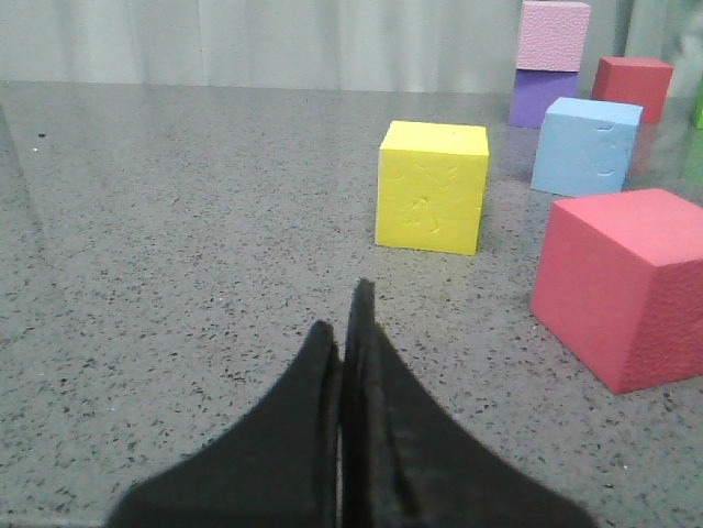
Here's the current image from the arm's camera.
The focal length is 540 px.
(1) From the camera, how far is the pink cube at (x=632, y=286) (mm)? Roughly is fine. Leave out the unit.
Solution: 202
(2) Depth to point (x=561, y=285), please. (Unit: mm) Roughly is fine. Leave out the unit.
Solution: 240
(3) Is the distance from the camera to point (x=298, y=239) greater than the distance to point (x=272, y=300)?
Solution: Yes
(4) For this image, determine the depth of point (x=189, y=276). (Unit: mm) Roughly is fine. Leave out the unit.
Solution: 292
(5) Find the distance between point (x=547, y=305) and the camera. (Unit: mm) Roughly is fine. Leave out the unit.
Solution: 253
